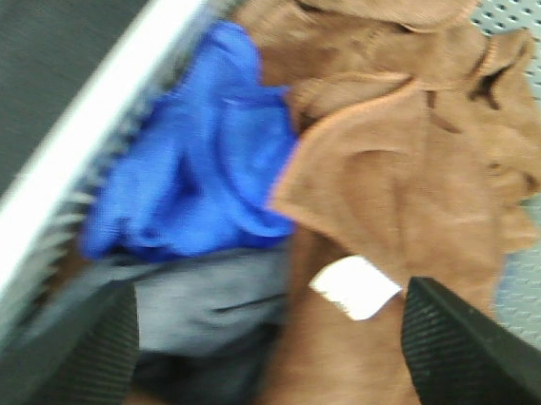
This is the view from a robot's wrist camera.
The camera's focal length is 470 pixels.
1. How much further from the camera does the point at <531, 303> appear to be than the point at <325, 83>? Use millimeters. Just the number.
66
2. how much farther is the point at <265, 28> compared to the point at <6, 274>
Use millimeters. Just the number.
123
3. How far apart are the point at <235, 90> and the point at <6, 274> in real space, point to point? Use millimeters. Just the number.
134
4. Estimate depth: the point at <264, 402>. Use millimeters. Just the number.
207
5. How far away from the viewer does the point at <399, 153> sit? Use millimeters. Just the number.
233
